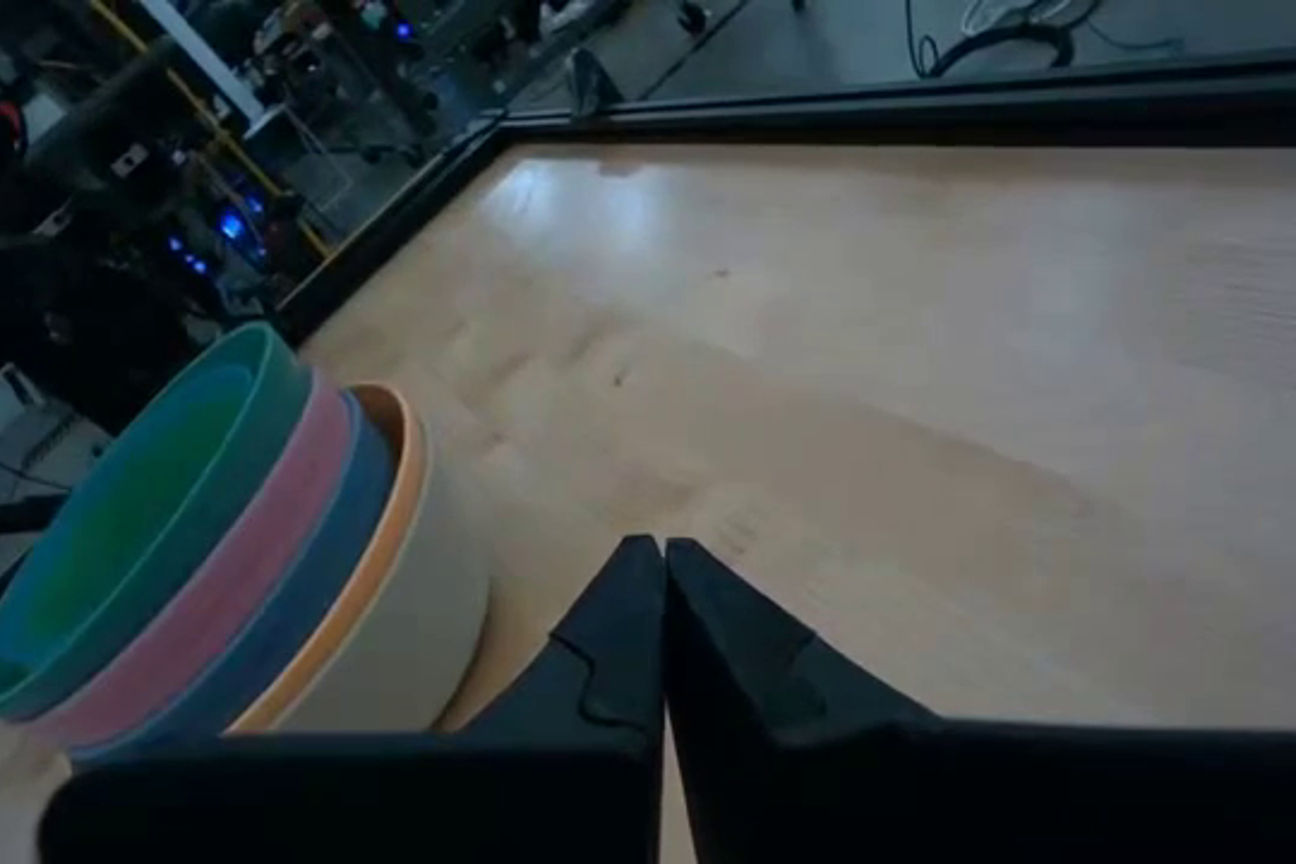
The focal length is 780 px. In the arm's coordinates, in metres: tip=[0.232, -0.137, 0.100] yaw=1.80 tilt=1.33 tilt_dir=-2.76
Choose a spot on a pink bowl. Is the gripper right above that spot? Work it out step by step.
Pink bowl: pixel (190, 634)
Spot straight below the gripper: (893, 854)
Error right in the image ≈ -0.140 m
Error up in the image ≈ 0.055 m
Image right, in the arm's axes = (cos(yaw), sin(yaw)) = (cos(1.80), sin(1.80)) = (-0.227, 0.974)
Image up, in the arm's axes = (-sin(yaw), cos(yaw)) = (-0.974, -0.227)
Move = error right * image right + error up * image up = -0.140 * (-0.227, 0.974) + 0.055 * (-0.974, -0.227) = (-0.022, -0.149) m
Goal = tip + move = (0.232, -0.137) + (-0.022, -0.149) = (0.210, -0.286) m
Length of the move = sqrt((-0.022)^2 + (-0.149)^2) = 0.151 m
Lined up (within 0.02 m)? 0.151 >= 0.02, so no
